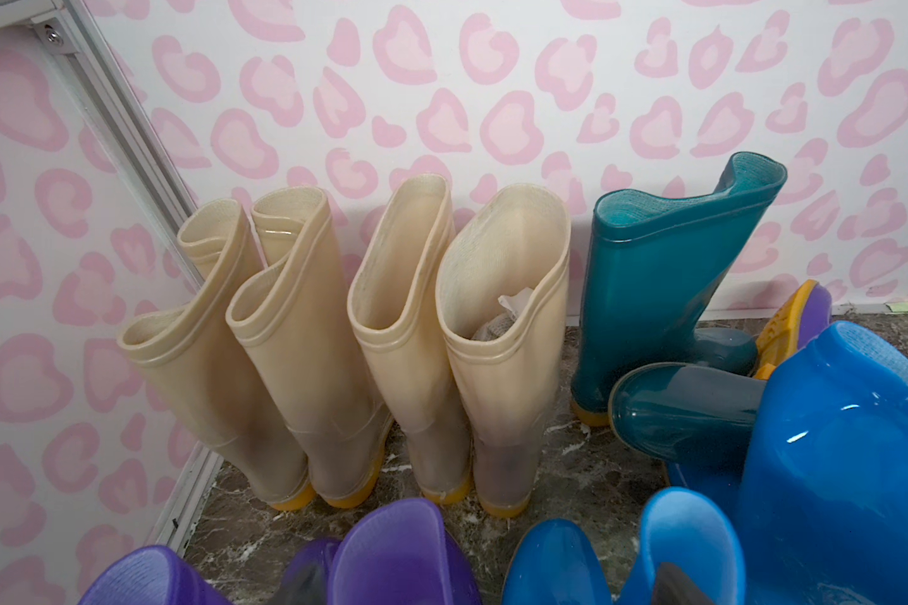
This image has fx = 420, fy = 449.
Q1. is the bright blue boot at (881, 588) on the left or right of the robot's hand in this shot?
A1. right

Q2. In the image, is the bright blue boot at (881, 588) up or down from the beige boot at (506, 253)?
A2. down

Q3. Where the bright blue boot at (881, 588) is the reference, is the beige boot at (506, 253) right or left of it in the photo?
A3. left

Q4. i need to know: does the beige boot at (506, 253) go farther from the camera or closer to the camera when it's moved to the bright blue boot at (881, 588)?
A4. closer

